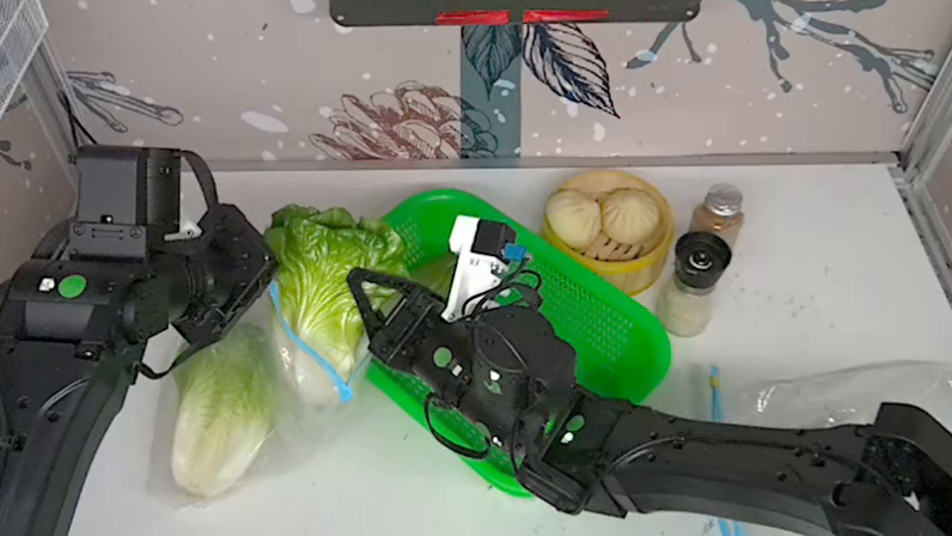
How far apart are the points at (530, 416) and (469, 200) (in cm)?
49.2
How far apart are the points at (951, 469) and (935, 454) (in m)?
0.012
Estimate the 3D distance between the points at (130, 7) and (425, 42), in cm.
37.5
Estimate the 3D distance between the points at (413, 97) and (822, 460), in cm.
82.4
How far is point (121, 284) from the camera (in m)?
0.505
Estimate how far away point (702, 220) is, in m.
1.058
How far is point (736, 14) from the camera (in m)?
1.125
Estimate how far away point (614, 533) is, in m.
0.896
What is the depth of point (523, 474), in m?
0.638
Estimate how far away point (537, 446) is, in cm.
64.4
